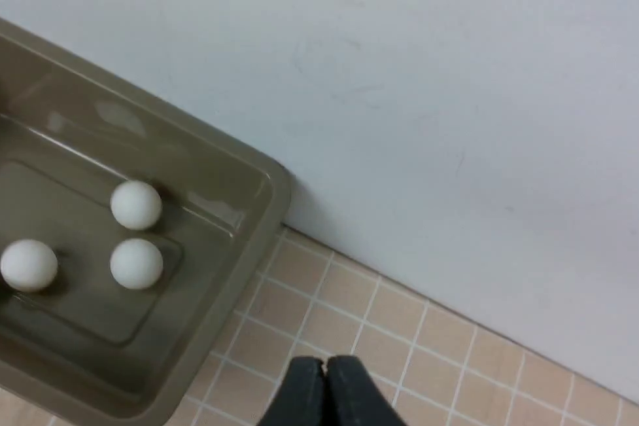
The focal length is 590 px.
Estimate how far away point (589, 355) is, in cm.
49.7
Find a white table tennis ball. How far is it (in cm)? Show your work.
Pixel: (137, 264)
Opposite edges: (110, 264), (163, 264)
Size in the image = 163 - 110 = 53 px
Real size ≈ 3.9 cm
Distance from the camera = focal length · real size / size in the image = 590 · 3.9 / 53 = 43.4 cm
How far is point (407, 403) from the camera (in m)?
0.495
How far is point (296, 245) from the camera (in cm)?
53.5
